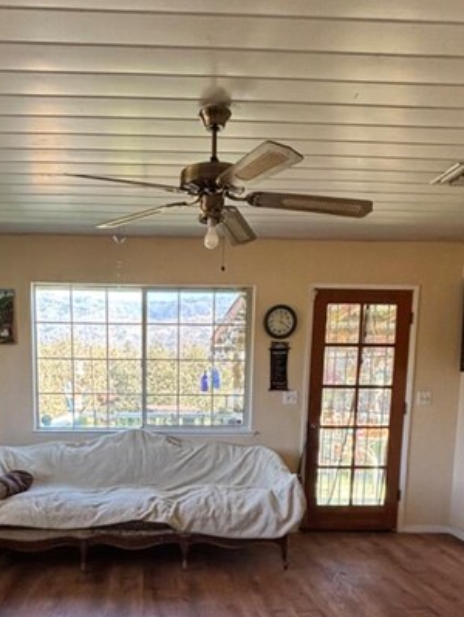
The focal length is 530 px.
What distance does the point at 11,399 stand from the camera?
432 centimetres

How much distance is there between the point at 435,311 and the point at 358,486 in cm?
164

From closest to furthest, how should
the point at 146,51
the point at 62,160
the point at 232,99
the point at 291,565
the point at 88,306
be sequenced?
the point at 146,51 → the point at 232,99 → the point at 62,160 → the point at 291,565 → the point at 88,306

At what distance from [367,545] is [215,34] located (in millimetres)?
3790

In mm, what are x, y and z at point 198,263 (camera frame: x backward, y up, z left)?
(-4726, 321, 307)

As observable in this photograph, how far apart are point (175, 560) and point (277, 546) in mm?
844

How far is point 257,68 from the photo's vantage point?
2281 millimetres

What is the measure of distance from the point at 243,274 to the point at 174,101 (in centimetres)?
240

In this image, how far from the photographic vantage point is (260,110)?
261cm

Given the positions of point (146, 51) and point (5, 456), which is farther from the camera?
point (5, 456)

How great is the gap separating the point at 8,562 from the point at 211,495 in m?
1.59

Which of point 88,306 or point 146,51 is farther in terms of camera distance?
point 88,306

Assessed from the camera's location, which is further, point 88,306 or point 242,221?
point 88,306

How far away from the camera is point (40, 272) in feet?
14.8

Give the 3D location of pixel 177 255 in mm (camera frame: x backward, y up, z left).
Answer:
(-4712, 386, 488)

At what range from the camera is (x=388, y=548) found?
4.20 meters

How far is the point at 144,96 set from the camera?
7.93 feet

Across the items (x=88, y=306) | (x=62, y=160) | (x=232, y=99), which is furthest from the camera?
(x=88, y=306)

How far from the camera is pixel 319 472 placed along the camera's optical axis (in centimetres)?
466

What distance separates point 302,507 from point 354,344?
1.71 meters

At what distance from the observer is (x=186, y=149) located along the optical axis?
2964 millimetres

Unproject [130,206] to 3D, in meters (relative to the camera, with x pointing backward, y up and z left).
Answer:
(-3.88, 0.65, 0.72)

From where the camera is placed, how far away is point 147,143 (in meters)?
2.87
